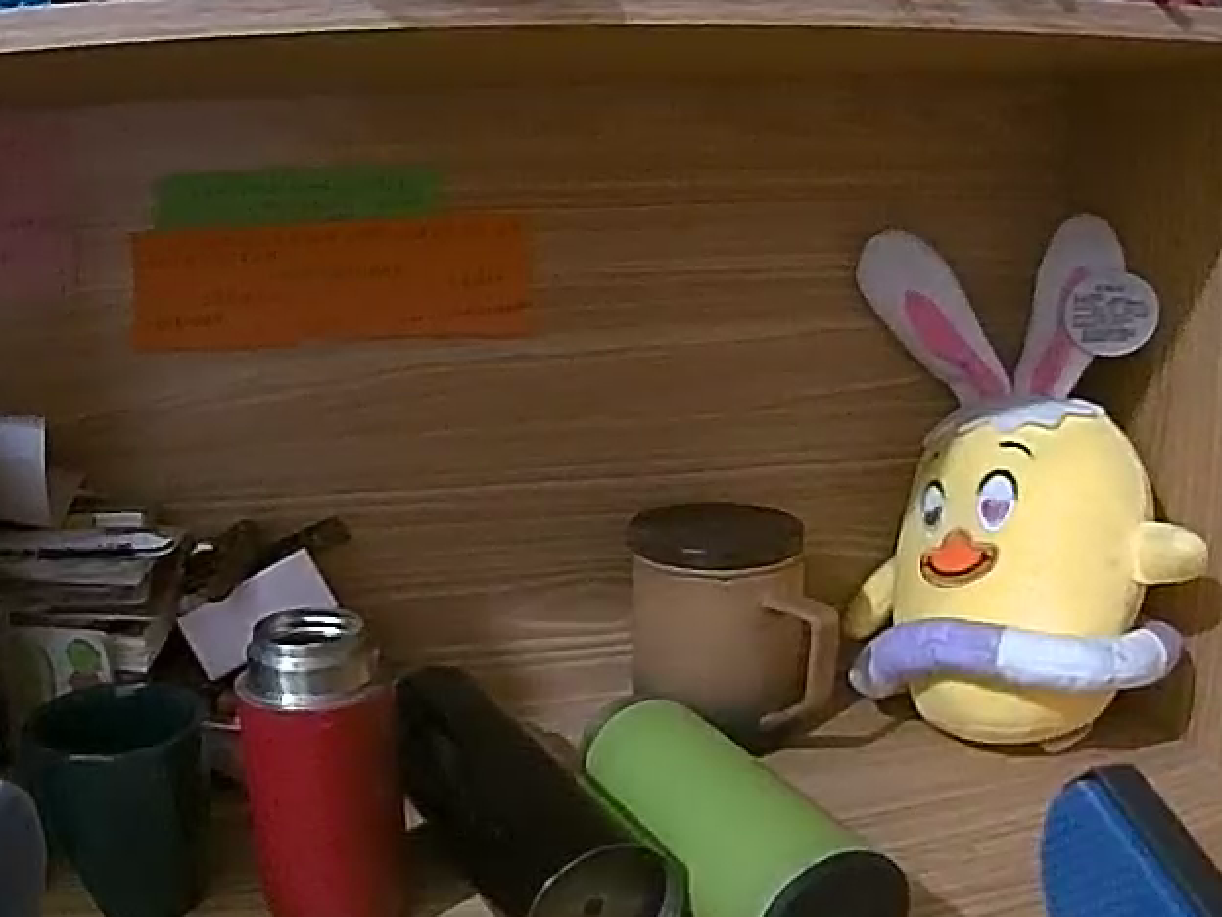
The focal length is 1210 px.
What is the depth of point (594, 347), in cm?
64.2
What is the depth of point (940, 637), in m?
0.547
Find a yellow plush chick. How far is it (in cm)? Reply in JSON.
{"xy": [1027, 612], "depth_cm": 53.9}
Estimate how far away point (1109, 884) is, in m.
0.095
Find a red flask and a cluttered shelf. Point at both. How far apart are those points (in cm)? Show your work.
Red flask: at (318, 772), depth ≈ 43.0 cm
Cluttered shelf: at (429, 4), depth ≈ 38.2 cm
Offset in the image plane ≈ 27.2 cm
Depth offset = 43.0 - 38.2 = 4.8 cm
Distance = √(offset in the image plane² + depth offset²) = √(27.2² + 4.8²) = 27.6 cm
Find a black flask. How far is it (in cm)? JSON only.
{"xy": [537, 851], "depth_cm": 42.3}
